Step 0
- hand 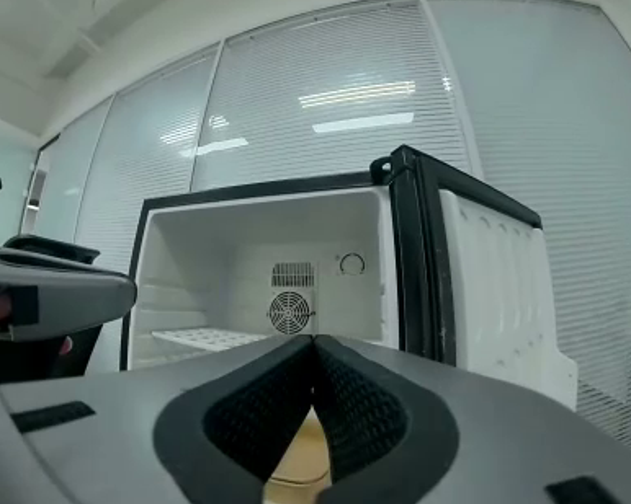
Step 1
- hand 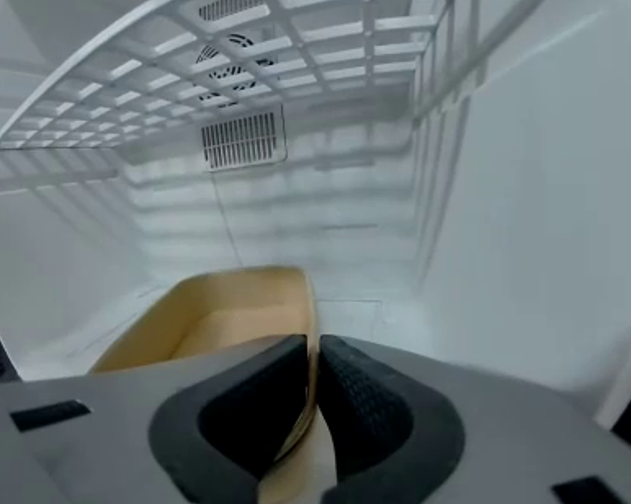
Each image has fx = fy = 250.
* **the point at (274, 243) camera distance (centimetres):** 26.5
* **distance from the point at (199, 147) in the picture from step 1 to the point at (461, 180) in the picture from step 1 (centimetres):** 25.1
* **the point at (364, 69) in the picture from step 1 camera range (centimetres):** 13.9
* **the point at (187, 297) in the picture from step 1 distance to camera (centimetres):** 18.5
